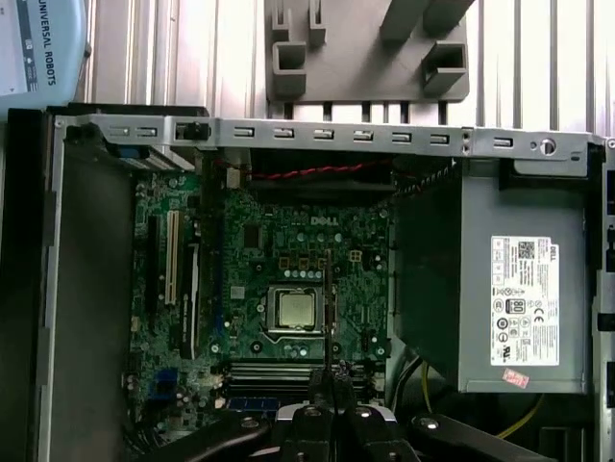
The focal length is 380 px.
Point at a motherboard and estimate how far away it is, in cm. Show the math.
Position in the image: (227, 321)
Endpoints: (132, 297), (387, 311)
Apparent size = √((387 − 132)² + (311 − 297)²) = 255 px
Actual size ≈ 24.3 cm
Distance = focal length × actual size / apparent size = 380 × 24.3 / 255 = 36.2 cm
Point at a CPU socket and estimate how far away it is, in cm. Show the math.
Position in the image: (295, 305)
Endpoints: (295, 284), (295, 336)
Apparent size = 336 − 284 = 52 px
Actual size ≈ 4.9 cm
Distance = focal length × actual size / apparent size = 380 × 4.9 / 52 = 35.8 cm
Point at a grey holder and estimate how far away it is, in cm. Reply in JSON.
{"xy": [333, 50], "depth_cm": 38.0}
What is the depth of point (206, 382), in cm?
35.8
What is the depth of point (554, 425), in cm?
23.2
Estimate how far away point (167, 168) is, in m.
0.349
